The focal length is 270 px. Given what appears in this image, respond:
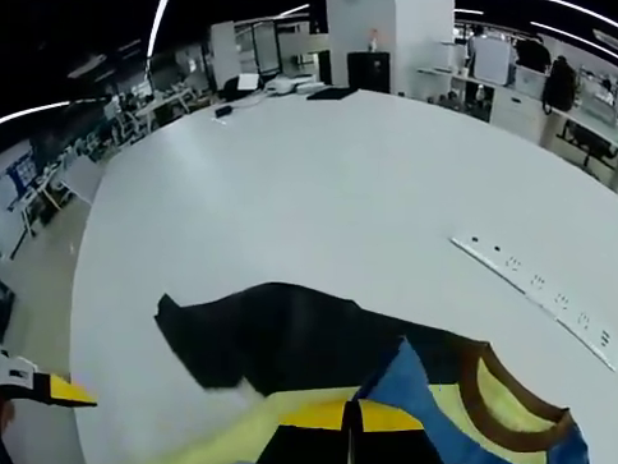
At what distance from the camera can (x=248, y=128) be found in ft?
2.71

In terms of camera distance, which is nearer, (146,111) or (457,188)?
(457,188)

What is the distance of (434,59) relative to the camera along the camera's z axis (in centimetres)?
185.6

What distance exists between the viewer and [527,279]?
0.826ft

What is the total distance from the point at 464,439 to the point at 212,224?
1.453 ft

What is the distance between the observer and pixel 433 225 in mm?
349

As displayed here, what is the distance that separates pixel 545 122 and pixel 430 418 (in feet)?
7.47

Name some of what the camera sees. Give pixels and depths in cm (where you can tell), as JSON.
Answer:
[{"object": "broad white table", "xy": [350, 184], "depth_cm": 45.7}, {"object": "white power strip", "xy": [542, 294], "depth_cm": 23.0}, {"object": "white square column", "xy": [386, 12]}]

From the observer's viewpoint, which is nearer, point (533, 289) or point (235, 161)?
point (533, 289)

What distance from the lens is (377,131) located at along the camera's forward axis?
65.3 centimetres

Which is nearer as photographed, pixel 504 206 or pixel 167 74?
pixel 504 206

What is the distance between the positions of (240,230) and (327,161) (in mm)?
238

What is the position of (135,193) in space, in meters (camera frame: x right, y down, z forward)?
(-0.480, -0.123, 0.634)

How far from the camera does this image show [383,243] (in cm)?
33.6

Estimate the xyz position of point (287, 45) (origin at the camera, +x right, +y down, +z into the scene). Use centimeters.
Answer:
(-62.8, -421.2, 501.2)

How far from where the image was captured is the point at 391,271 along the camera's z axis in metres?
0.30

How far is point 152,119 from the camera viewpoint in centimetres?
381.8

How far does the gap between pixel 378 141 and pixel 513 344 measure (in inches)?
20.38
